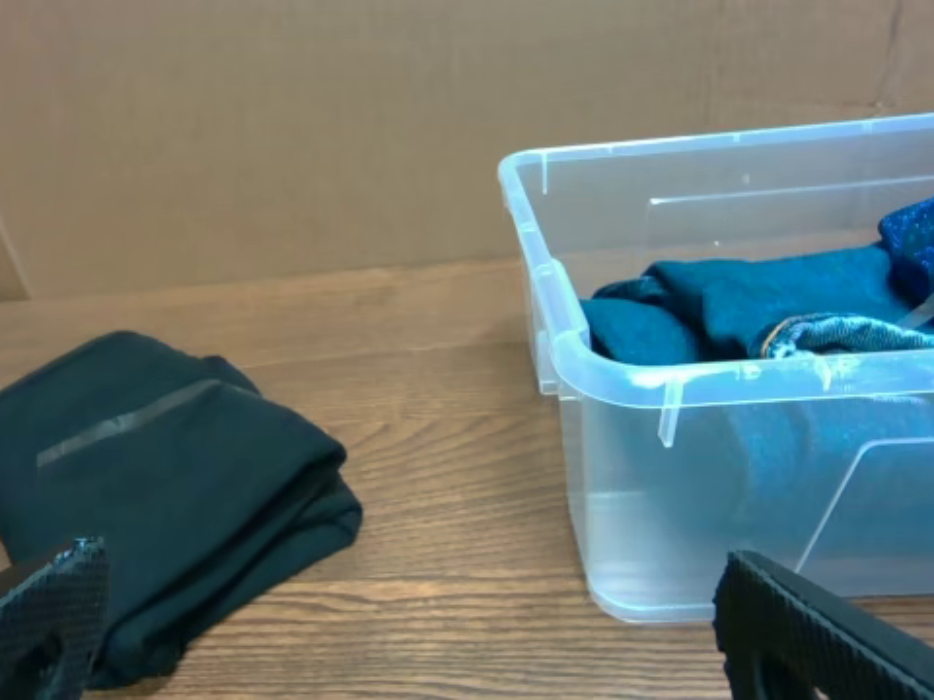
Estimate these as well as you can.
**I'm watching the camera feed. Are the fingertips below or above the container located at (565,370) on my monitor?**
below

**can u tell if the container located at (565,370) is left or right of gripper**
right

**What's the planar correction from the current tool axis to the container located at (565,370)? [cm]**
right by 5.0, then down by 2.2

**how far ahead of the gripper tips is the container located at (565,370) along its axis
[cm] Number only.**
10.7

